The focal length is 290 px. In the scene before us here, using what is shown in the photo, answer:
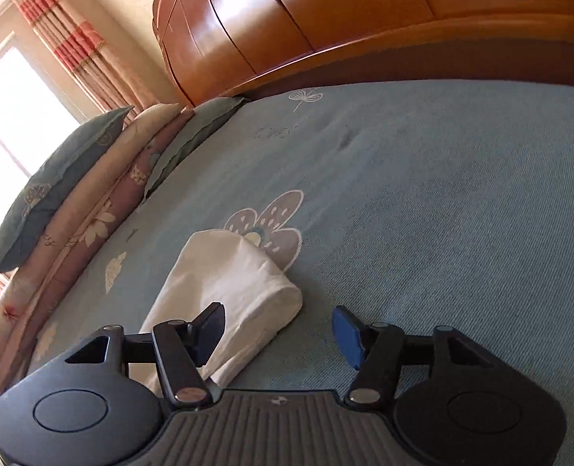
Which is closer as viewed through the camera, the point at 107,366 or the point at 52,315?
the point at 107,366

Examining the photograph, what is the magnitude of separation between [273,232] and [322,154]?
4.28 inches

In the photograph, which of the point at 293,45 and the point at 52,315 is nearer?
the point at 293,45

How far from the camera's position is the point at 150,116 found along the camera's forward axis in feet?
2.56

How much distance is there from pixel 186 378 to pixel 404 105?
1.048ft

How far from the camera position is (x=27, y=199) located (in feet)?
2.06

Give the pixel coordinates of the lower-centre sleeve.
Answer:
[230,299]

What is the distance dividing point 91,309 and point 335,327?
52.7 cm

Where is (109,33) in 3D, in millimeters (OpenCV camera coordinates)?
(-1391, -1615, 1621)

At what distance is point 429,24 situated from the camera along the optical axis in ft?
0.79

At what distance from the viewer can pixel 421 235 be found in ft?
0.54

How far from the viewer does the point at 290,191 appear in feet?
0.99

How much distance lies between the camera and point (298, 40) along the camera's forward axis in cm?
45.7

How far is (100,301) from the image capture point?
447 mm

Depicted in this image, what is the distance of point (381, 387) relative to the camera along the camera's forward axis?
0.197ft

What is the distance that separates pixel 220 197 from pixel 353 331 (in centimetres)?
34.4

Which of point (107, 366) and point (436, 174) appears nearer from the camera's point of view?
point (107, 366)

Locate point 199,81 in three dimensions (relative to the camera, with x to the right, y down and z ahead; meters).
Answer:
(-0.344, -0.607, 1.025)
